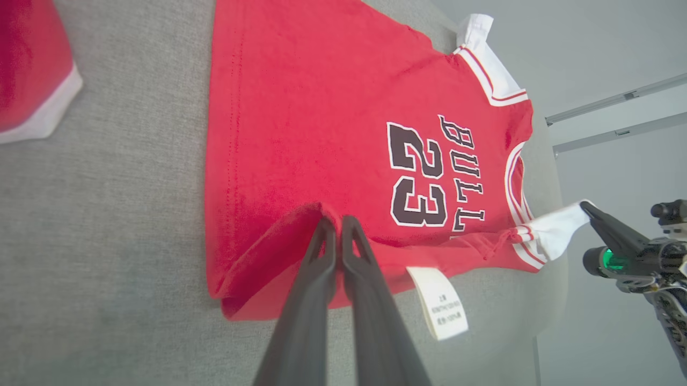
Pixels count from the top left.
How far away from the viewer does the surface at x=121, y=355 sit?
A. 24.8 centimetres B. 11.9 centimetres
B.
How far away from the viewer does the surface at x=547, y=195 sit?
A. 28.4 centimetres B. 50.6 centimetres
B.
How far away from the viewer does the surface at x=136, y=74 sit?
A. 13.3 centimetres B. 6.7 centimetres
A.
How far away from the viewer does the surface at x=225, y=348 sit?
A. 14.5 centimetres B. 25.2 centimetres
A.
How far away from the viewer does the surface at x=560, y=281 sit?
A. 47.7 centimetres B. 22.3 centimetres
A.
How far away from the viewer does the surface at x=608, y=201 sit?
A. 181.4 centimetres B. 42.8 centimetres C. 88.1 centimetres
C.
